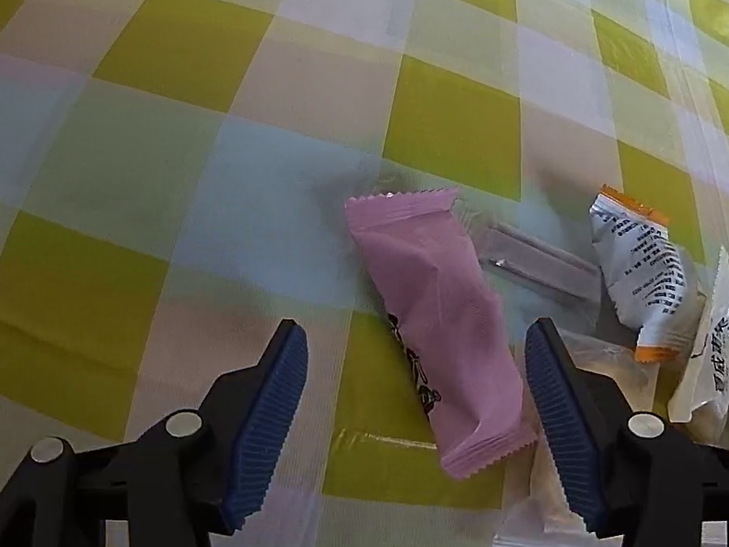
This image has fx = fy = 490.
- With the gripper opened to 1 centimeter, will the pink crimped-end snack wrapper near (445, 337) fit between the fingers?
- no
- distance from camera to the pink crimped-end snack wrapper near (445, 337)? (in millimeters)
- The pink crimped-end snack wrapper near (445, 337) is at a depth of 130 millimeters.
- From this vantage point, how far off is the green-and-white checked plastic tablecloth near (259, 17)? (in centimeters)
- The estimated depth of the green-and-white checked plastic tablecloth near (259, 17) from the camera is 18.3 centimeters.
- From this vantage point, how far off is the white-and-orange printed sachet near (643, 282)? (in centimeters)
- From the lens, the white-and-orange printed sachet near (643, 282) is about 15.7 centimeters away.
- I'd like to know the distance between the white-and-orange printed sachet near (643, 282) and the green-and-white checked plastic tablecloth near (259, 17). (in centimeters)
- The actual distance between the white-and-orange printed sachet near (643, 282) and the green-and-white checked plastic tablecloth near (259, 17) is close to 18.0 centimeters.
